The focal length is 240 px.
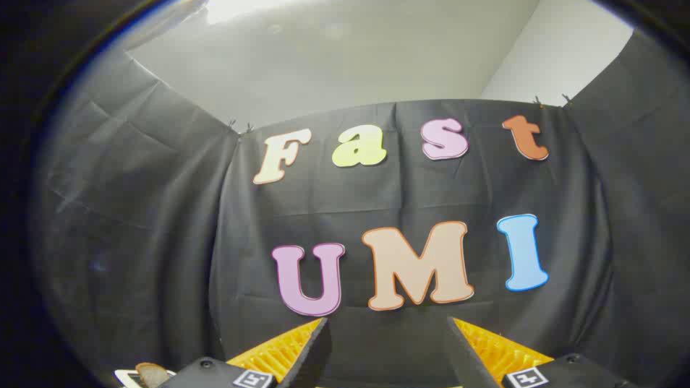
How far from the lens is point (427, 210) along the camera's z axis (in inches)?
29.70

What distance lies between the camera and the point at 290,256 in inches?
32.22

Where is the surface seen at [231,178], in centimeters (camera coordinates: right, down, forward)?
(-57.7, -11.0, 110.1)

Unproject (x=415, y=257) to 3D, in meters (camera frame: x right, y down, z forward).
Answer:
(0.216, 0.226, 0.687)

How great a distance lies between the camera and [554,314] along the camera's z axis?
0.441 metres

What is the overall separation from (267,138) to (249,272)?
29.87 inches

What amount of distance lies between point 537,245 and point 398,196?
20.82 inches

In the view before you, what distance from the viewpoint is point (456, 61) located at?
5.224 ft

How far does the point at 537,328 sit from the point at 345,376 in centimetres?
68.1

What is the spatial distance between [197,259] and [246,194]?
0.395 meters

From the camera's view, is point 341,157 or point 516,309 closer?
point 516,309

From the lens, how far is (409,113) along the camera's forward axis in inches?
39.52

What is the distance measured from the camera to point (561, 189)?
0.629 metres

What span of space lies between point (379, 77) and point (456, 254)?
1.891 metres

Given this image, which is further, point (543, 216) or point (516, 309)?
point (543, 216)

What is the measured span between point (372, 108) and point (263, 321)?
44.80 inches

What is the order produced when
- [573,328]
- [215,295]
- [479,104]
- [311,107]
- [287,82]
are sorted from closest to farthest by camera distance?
1. [573,328]
2. [215,295]
3. [479,104]
4. [287,82]
5. [311,107]

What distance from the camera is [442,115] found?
95.1 centimetres

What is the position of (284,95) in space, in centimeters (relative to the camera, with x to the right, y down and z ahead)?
(-62.3, -110.2, 206.6)

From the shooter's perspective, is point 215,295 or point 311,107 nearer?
point 215,295

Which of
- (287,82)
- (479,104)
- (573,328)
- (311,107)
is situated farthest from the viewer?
(311,107)

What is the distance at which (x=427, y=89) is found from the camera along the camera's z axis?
1962 mm

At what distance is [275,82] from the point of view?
1916 millimetres
